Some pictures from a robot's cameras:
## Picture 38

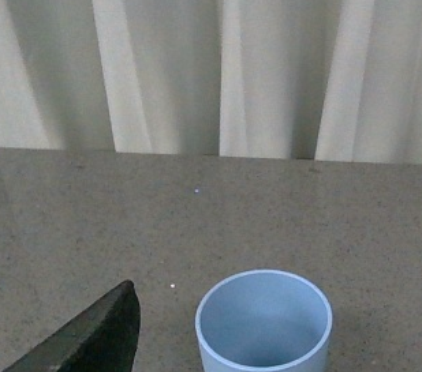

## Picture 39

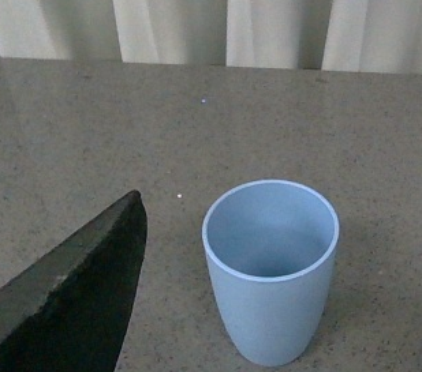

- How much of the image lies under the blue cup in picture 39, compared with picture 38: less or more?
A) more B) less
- A) more
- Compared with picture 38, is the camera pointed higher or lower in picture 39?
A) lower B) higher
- A) lower
